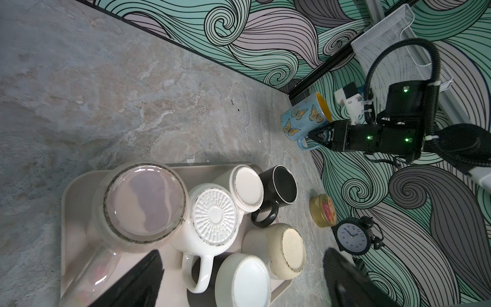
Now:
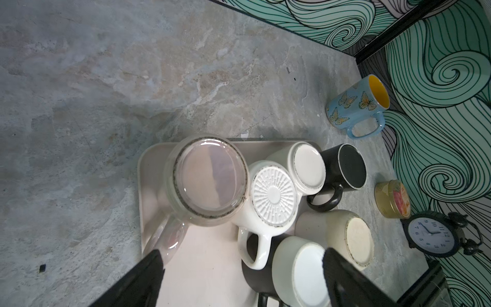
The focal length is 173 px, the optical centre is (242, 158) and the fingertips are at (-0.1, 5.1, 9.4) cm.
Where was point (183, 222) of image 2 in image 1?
[114, 252]
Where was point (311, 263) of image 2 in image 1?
[251, 276]
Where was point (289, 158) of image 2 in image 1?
[230, 180]
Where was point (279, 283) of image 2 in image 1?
[220, 301]
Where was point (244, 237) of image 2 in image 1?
[189, 262]
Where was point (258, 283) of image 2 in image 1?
[202, 305]
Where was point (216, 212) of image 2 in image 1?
[151, 237]
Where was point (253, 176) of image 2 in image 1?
[195, 199]
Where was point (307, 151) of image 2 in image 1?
[247, 173]
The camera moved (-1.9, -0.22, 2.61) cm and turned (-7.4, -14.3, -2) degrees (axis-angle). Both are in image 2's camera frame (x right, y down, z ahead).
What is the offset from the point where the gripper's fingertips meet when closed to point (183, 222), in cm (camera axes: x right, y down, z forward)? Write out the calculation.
Same point in image 1: (114, 252)
Lens distortion: small, but non-square pixels can throw off triangulation
Depth by eye ≈ 15.2 cm
Right of the camera ≈ -5.2 cm
Down from the camera ≈ 5.3 cm
From the fingertips = (right, down, depth) - fingertips = (-5.2, 5.3, 15.2) - (-0.1, 5.1, 9.4) = (-5.1, 0.2, 5.8) cm
Between the fingers? no
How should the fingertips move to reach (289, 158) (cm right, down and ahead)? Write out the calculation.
Same point in image 1: (230, 180)
Lens distortion: small
Without the rotation = (230, 180) rotated by (7.4, 14.3, 2) degrees = (273, 158)
Parallax in x = 273 - 289 = -16 px
Pixels from centre = 273 - 242 = 31 px
Depth = (focal length * move right - pixels from centre * move ahead) / parallax = (173 * (-1.9) - 31 * 2.61) / (-16) = (-328.7 - 80.91) / (-16) = -409.61 / (-16) = 25.6 cm
Right of the camera = (x - centre x) * depth / focal length = (289 - 242) * 25.6 / 173 = 7.0 cm
Down from the camera = (y - centre y) * depth / focal length = (158 - 158) * 25.6 / 173 = 0.0 cm
From the fingertips = (right, down, depth) - fingertips = (7.0, 0.0, 25.6) - (-0.1, 5.1, 9.4) = (7.1, -5.1, 16.2) cm
Between the fingers? no
